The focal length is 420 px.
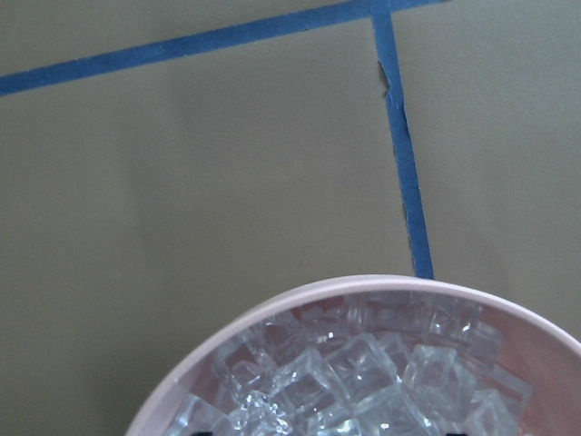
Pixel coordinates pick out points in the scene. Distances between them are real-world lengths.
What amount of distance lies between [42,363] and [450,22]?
29.9 cm

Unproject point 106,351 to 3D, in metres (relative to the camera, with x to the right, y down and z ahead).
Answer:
(-0.107, 0.079, 0.243)

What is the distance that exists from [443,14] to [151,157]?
17.5 centimetres

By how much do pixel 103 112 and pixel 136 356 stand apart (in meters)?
0.140

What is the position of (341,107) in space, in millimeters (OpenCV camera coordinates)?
(27, -59, 228)

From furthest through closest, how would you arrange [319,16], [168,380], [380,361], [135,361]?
[135,361] > [319,16] > [380,361] > [168,380]

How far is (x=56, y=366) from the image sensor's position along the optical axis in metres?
0.245

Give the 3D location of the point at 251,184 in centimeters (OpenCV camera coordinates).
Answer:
(-2.3, -1.8, 23.3)

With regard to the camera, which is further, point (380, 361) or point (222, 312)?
point (222, 312)

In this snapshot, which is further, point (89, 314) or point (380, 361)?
point (89, 314)

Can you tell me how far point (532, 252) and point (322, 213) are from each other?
12.0 cm

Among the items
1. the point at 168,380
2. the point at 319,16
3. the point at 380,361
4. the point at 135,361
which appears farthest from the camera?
the point at 135,361

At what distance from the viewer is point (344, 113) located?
228 millimetres

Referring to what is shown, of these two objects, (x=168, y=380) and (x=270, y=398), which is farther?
(x=270, y=398)

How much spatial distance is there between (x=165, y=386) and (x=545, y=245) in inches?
8.31

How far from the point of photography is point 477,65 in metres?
0.225

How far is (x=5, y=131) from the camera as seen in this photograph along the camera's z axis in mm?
231

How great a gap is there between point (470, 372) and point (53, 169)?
235 millimetres

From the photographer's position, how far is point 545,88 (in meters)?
0.226

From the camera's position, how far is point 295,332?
18.9 centimetres

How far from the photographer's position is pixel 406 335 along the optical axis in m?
0.176

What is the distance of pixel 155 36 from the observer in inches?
8.85

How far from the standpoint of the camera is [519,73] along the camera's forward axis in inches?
8.87
